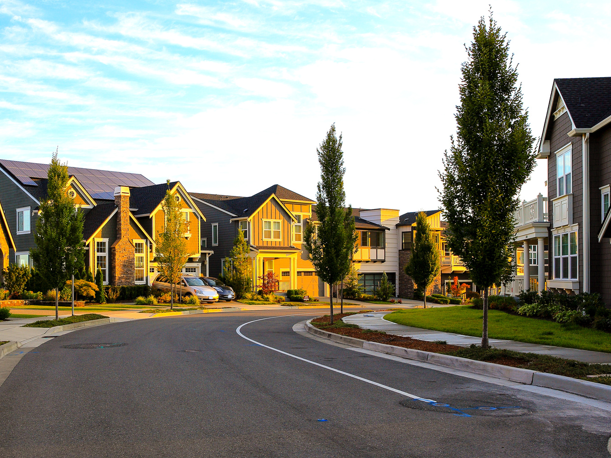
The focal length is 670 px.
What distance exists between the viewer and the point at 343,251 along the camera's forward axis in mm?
26472

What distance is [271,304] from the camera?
47053 mm

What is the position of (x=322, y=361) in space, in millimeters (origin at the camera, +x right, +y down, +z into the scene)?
(365, 2914, 14762)

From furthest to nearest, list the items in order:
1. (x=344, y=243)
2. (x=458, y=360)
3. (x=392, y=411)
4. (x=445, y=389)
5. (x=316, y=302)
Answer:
(x=316, y=302), (x=344, y=243), (x=458, y=360), (x=445, y=389), (x=392, y=411)

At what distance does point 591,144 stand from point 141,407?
2200 centimetres

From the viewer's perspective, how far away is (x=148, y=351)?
52.6 feet

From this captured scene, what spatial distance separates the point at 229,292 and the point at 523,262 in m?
20.7

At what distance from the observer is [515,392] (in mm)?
10956

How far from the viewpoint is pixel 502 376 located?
12.6 m

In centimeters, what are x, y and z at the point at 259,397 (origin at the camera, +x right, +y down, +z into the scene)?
(-70, 253, 999)

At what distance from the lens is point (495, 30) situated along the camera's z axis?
15.0 meters

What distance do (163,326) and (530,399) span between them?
17060 mm

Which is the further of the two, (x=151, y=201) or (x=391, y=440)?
(x=151, y=201)

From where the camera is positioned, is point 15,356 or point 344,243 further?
point 344,243

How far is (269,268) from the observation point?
180 feet

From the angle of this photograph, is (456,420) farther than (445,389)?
No

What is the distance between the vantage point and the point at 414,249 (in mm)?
48045

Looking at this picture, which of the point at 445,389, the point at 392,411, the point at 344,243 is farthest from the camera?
the point at 344,243

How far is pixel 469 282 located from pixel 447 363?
178ft

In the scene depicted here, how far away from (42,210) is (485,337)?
59.2 ft

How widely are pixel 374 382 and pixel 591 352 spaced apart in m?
6.50

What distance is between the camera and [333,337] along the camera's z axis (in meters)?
21.2

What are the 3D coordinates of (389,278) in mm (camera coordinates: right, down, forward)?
(7590, 4548, 61808)
